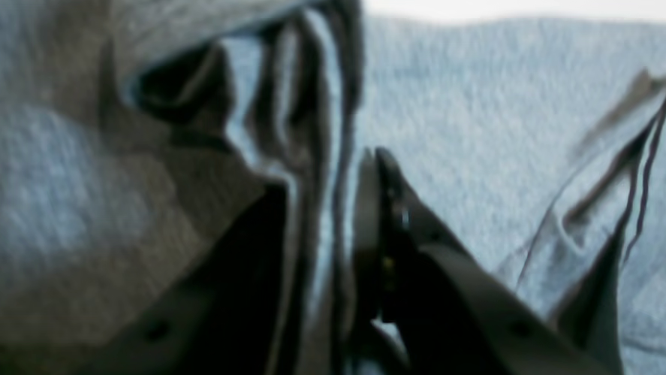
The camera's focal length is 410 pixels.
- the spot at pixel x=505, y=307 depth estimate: 6.5 cm
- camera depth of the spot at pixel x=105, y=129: 12.6 cm
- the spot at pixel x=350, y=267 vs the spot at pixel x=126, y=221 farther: The spot at pixel x=126, y=221
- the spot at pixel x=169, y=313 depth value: 6.6 cm
